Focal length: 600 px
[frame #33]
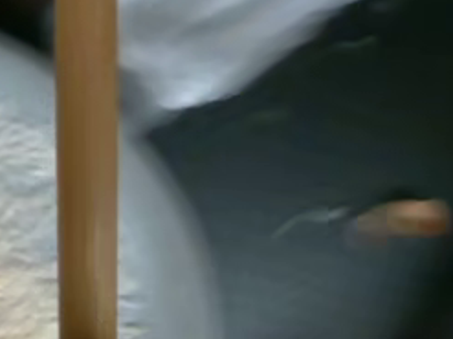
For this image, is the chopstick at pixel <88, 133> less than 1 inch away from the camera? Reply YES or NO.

NO.

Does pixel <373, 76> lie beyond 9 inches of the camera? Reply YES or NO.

NO.

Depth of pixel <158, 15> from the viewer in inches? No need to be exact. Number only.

5

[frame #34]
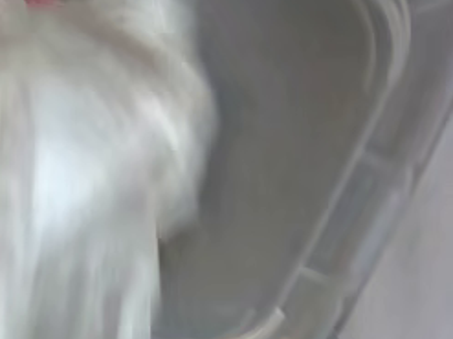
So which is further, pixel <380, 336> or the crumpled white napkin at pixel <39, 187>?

pixel <380, 336>

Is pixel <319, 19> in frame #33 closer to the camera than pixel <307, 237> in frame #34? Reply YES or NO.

YES.

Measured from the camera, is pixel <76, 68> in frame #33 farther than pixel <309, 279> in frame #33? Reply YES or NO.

NO.

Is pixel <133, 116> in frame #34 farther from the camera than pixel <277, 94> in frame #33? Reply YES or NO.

YES.

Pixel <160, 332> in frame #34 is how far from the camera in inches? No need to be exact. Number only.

9

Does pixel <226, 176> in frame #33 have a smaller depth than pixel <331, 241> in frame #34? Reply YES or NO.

YES.

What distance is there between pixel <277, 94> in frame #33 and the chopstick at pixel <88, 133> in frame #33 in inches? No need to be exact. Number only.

4

